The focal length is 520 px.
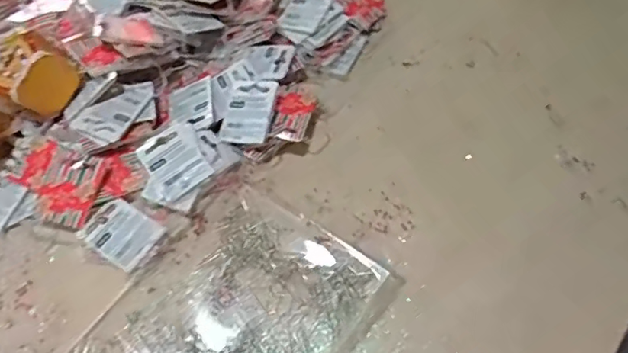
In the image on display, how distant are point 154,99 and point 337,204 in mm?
193

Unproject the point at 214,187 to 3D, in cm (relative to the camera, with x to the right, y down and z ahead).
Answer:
(-8.4, 0.9, 44.1)

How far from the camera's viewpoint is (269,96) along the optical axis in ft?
1.486

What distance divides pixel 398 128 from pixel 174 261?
8.72 inches

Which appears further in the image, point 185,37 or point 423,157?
point 185,37

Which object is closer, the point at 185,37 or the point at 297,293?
the point at 297,293

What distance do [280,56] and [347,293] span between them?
0.229m

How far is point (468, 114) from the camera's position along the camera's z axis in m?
0.468

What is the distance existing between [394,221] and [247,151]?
14.1cm

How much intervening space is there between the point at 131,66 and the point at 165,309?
0.215 metres

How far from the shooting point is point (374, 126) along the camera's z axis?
1.550ft

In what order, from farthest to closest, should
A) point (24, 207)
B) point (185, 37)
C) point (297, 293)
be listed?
point (185, 37) > point (24, 207) > point (297, 293)

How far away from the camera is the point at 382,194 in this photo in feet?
1.427

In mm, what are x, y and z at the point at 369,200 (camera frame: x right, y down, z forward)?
(46, 20, 433)

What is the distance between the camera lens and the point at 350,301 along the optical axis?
0.390m

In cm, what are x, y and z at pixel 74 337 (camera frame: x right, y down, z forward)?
(-17.5, 11.8, 38.7)

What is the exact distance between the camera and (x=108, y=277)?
0.407 meters

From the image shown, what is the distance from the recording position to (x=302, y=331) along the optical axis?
37.8 cm

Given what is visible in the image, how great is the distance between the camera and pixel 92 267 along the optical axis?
411 millimetres

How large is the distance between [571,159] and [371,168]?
16.8 cm

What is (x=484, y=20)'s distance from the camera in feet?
1.817

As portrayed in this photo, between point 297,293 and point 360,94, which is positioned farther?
point 360,94

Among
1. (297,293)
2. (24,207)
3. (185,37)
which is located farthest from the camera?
(185,37)
